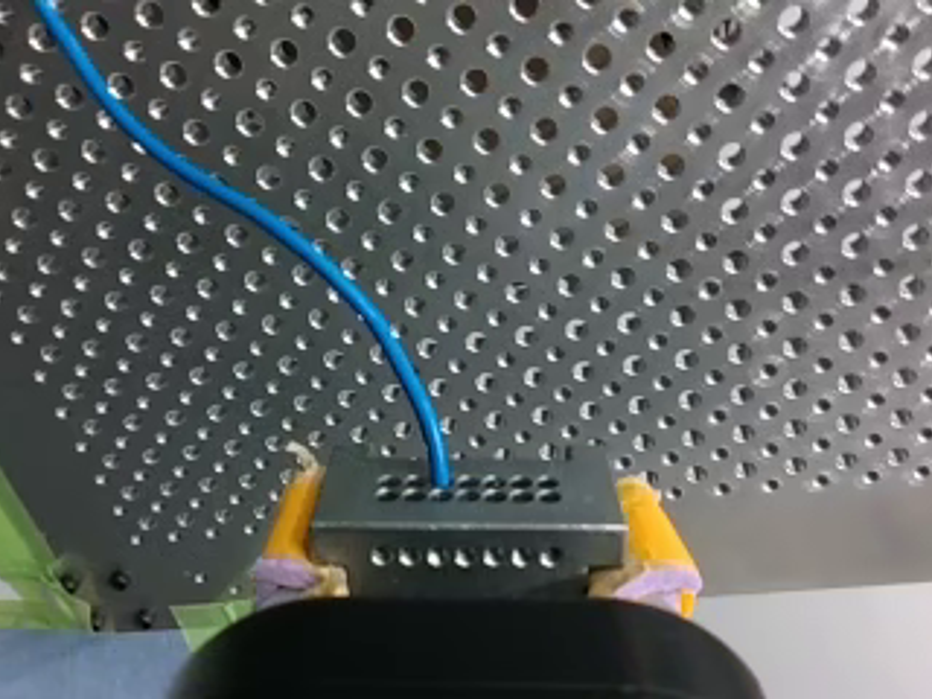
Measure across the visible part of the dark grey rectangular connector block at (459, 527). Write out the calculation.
Actual size ≈ 4.0 cm
Endpoints: (316, 520), (624, 535)
Size in the image = √((624 − 316)² + (535 − 520)²) = 308 px
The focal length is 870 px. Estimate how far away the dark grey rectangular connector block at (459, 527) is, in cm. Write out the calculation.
Depth = focal length × actual size / size in the image = 870 × 4.0 / 308 = 11.3 cm
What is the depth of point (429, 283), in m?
0.338
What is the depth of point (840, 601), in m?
0.418
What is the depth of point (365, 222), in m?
0.323
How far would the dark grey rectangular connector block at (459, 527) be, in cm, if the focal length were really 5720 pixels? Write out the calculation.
Depth = focal length × actual size / size in the image = 5720 × 4.0 / 308 = 74.3 cm
